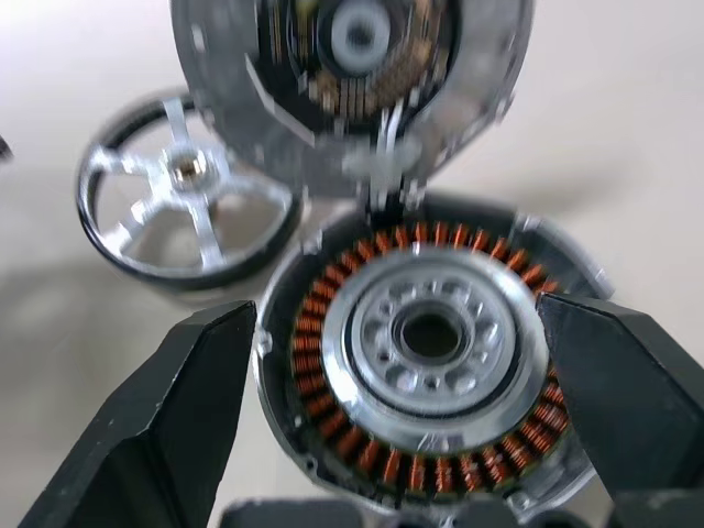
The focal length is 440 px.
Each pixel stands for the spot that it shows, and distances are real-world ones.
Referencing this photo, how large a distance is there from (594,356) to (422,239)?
66 mm

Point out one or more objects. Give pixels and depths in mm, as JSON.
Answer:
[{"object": "motor housing", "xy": [431, 342], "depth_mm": 120}]

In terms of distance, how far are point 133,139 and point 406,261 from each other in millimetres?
127

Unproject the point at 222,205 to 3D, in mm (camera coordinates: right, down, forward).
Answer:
(-55, -26, 195)

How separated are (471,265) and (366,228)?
0.036 metres

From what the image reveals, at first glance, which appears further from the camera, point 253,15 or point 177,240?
point 177,240

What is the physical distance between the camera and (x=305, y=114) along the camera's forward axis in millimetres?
123

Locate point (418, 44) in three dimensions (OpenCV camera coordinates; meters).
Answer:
(0.020, -0.060, 0.119)

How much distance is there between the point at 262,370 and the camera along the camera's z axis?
11.6 cm

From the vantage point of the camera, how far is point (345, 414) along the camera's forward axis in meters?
0.113

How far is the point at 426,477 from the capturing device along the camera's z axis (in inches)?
4.01

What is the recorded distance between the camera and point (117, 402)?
6.3 centimetres

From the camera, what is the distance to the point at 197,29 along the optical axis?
104 mm

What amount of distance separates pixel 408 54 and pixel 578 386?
0.094m

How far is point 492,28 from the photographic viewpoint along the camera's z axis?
116mm

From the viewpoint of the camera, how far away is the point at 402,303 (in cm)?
12.6

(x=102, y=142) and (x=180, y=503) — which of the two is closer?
(x=180, y=503)

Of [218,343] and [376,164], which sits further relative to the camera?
[376,164]
